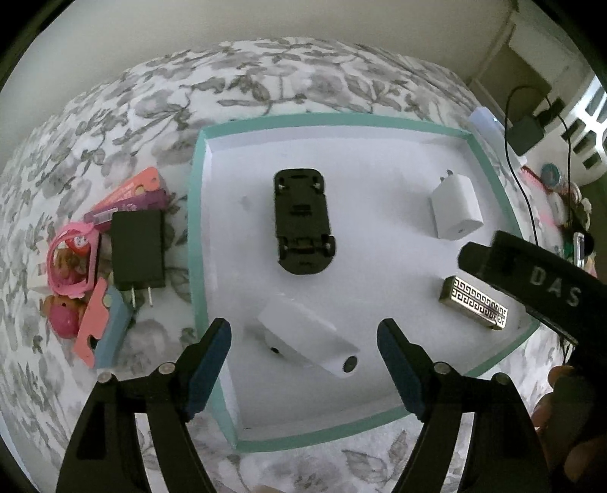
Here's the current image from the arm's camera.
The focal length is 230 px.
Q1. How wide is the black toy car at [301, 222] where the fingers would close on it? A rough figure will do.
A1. 3 centimetres

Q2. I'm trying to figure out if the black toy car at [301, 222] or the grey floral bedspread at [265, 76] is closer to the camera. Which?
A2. the black toy car

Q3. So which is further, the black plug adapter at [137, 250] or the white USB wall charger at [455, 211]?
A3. the white USB wall charger

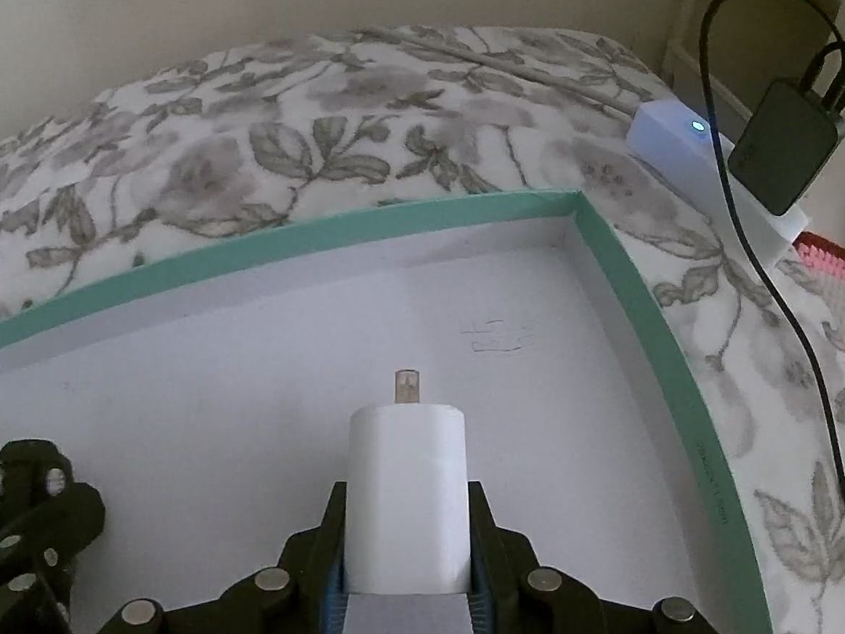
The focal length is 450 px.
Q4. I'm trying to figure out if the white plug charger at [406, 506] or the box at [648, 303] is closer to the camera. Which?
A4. the white plug charger

